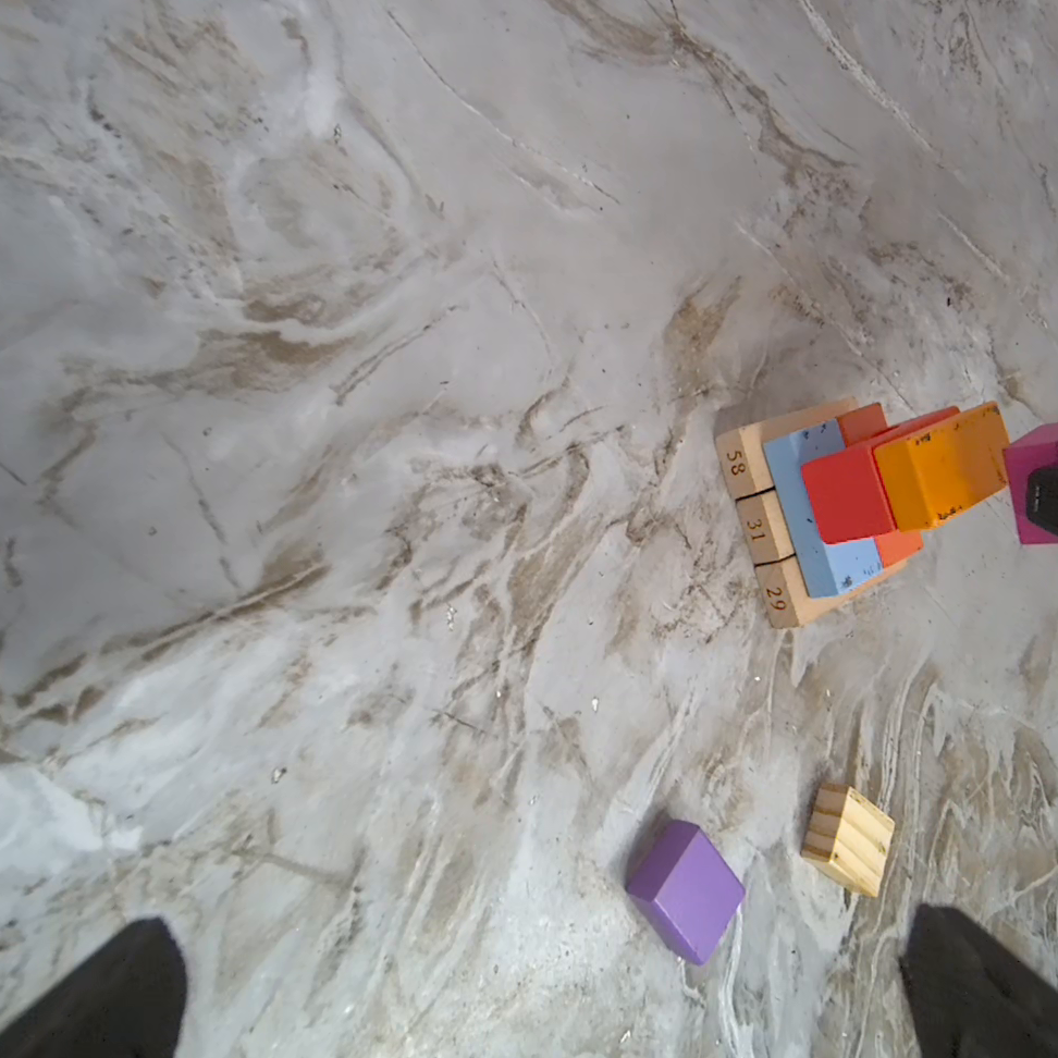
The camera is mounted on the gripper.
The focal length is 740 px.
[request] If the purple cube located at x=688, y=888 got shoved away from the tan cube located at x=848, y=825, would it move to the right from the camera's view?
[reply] No
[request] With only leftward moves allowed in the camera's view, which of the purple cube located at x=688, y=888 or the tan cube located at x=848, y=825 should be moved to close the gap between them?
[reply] The tan cube
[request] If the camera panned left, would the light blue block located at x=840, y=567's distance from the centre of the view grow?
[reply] Yes
